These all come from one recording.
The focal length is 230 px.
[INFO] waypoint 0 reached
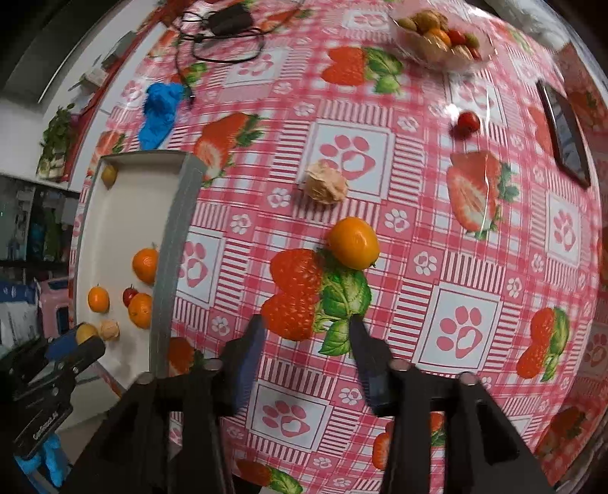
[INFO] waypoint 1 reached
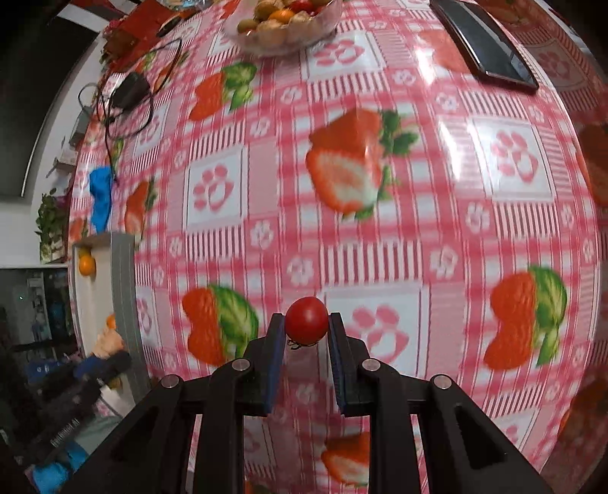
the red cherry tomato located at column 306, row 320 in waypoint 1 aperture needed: 2.2 centimeters
